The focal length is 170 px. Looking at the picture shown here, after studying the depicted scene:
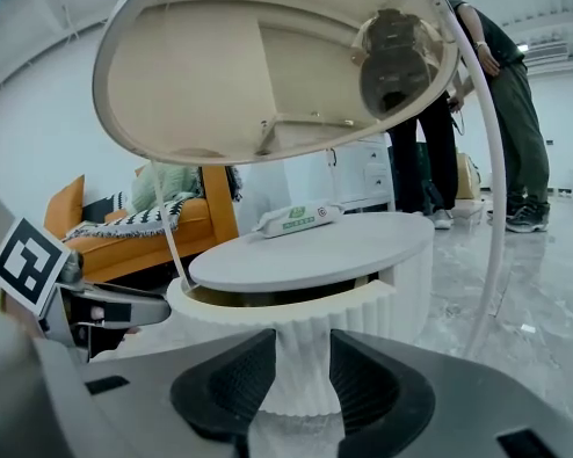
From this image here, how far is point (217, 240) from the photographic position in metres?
0.71

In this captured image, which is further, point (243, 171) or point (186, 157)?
point (243, 171)

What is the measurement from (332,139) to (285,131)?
0.17 metres

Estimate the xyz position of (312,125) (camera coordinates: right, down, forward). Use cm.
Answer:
(7.1, -30.1, 46.8)

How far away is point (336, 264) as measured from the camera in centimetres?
13.8

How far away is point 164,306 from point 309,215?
280 millimetres

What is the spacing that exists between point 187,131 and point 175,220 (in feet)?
1.19

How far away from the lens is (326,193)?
43.53 inches

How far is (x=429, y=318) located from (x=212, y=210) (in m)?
0.77

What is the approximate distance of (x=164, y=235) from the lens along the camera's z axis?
0.61m

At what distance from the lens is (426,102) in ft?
0.83

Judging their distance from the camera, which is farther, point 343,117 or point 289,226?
point 343,117

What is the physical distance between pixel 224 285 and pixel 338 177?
1132mm

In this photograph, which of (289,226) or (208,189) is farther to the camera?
(208,189)

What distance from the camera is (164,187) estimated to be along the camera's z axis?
0.76 metres

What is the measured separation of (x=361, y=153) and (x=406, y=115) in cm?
95.5

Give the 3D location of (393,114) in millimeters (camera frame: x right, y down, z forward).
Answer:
(265, -302, 360)

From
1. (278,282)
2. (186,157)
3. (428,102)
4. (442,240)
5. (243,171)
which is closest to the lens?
(278,282)

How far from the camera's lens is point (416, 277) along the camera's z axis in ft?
0.49

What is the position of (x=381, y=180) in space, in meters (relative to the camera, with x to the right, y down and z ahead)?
(0.763, -0.413, 1.290)

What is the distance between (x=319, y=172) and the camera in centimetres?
107.9

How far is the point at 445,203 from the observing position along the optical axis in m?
0.72

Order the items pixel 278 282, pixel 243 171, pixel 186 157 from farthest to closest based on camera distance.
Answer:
1. pixel 243 171
2. pixel 186 157
3. pixel 278 282
